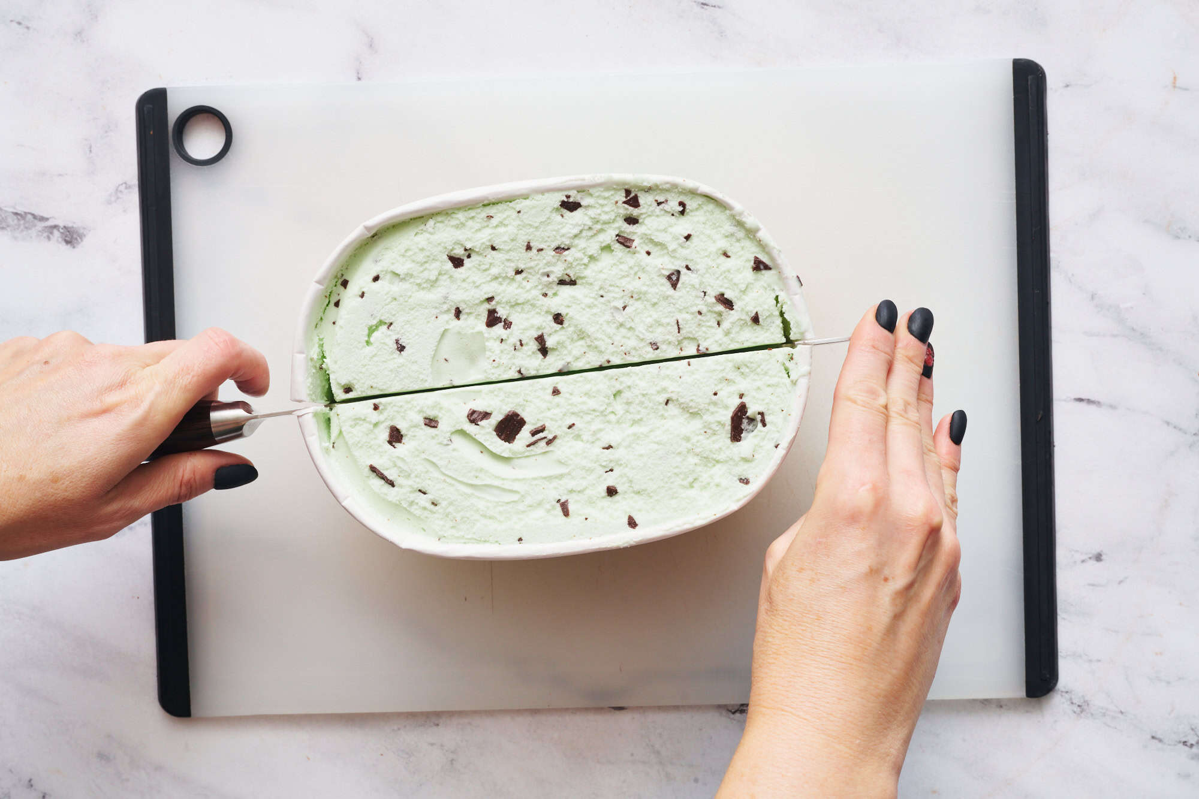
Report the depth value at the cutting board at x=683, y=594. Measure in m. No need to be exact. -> ~0.37 metres
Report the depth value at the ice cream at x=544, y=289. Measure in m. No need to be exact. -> ~0.32 metres
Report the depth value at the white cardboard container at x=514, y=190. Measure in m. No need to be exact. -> ~0.31 metres
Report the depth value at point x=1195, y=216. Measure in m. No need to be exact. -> ~0.37 metres
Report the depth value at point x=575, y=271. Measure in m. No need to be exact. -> ~0.32 metres
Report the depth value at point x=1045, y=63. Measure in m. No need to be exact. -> ~0.37 metres
